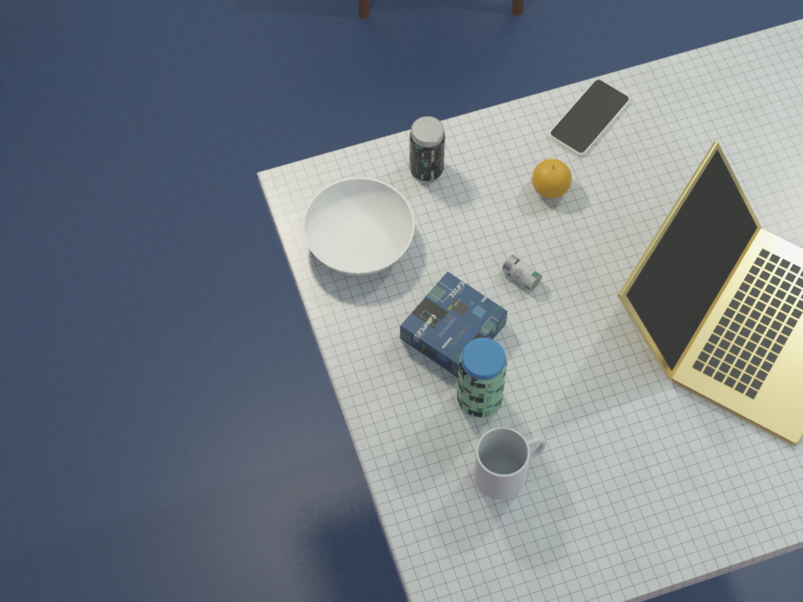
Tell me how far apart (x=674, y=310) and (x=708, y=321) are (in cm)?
9.9

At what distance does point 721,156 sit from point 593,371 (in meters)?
0.41

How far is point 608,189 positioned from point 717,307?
0.954 feet

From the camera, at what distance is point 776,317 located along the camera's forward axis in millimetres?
2778

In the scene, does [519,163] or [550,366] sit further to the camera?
[519,163]

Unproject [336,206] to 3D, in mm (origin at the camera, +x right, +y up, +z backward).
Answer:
(-112, 161, -2877)

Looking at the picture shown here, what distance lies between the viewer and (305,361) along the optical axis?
3.72 meters

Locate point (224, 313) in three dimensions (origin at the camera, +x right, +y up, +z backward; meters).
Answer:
(-0.396, -0.029, -3.781)

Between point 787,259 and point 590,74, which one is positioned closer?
point 787,259

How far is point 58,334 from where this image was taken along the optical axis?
12.325 ft

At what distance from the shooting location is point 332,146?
4.00 metres

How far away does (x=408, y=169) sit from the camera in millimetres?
2933

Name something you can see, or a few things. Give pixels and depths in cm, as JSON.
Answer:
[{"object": "mug", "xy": [503, 462], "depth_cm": 266.4}]

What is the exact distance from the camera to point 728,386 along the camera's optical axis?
2.72 m

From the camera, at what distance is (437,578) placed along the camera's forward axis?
2.58 m

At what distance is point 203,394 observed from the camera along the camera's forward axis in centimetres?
368.5

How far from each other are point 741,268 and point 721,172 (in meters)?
0.18
